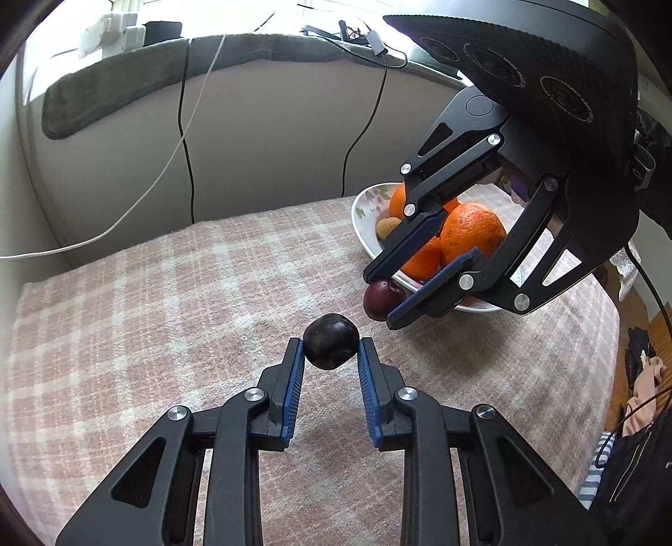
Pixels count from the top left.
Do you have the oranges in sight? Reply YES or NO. YES
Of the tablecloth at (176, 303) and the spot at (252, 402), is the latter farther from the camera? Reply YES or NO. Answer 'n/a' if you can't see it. NO
